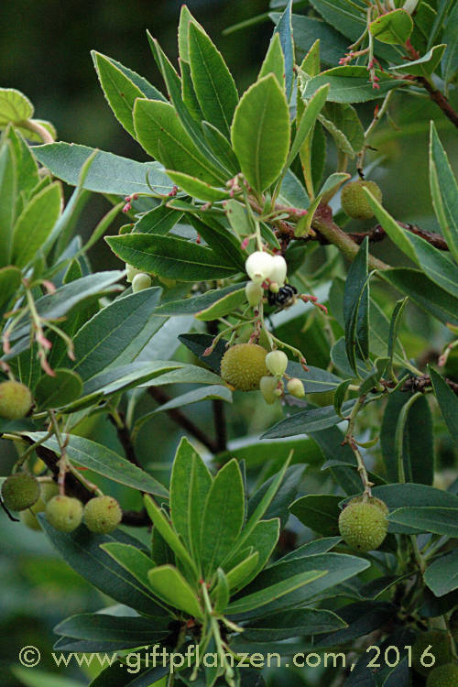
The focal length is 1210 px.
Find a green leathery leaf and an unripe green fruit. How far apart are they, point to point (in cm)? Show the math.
Green leathery leaf: pixel (105, 463), depth ~ 36.6 cm
Unripe green fruit: pixel (363, 525), depth ~ 35.3 cm
Gap in the image plane ~ 7.8 cm
Depth gap = 36.6 - 35.3 = 1.3 cm
Distance = sqrt(gap in the image plane**2 + depth gap**2) = sqrt(7.8**2 + 1.3**2) = 7.9 cm
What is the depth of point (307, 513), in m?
0.39
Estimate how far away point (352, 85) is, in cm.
38.1
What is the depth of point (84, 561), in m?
0.36
